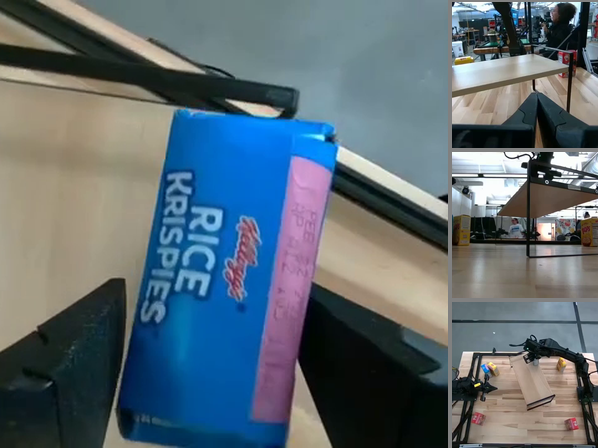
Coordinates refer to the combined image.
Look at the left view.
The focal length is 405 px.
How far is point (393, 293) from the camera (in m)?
0.362
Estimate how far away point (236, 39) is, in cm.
134.0
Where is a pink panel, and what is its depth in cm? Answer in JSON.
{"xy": [284, 361], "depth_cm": 8.0}
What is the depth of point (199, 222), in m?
0.082
